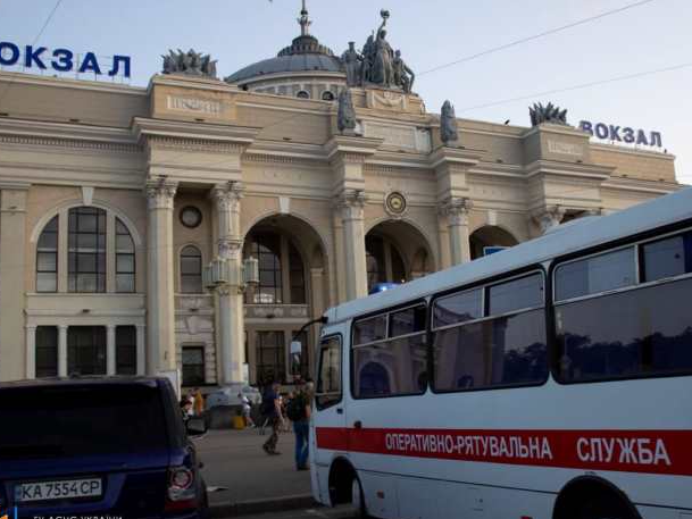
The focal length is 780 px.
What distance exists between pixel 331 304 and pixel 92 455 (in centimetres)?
3198

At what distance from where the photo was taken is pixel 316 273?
131 feet

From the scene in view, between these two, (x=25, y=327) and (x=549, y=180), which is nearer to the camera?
(x=25, y=327)

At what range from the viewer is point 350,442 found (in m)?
9.71

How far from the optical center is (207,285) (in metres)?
31.0

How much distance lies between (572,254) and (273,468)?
10.5m

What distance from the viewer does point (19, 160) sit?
32.2 m

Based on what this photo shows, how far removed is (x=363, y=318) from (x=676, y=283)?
4997 mm

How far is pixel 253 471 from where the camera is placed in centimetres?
1481

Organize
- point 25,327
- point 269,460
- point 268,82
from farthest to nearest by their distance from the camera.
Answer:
point 268,82 → point 25,327 → point 269,460

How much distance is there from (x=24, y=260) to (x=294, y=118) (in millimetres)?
13675

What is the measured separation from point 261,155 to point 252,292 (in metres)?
7.02

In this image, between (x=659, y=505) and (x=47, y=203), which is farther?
(x=47, y=203)

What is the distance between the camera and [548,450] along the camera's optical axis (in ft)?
20.4

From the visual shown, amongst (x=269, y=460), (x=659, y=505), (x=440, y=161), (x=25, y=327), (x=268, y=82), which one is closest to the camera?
(x=659, y=505)

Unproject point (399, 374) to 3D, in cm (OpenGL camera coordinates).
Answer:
(59, -128, -868)

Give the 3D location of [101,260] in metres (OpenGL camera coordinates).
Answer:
(-10.34, -0.05, -33.39)

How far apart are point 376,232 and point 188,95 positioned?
13.0m

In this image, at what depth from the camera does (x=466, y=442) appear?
7.34 metres

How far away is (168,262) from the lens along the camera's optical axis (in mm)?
32656

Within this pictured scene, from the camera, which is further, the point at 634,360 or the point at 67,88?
the point at 67,88

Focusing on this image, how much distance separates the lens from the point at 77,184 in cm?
3299

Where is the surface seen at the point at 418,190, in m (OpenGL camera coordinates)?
(3.70, 3.53, -39.79)
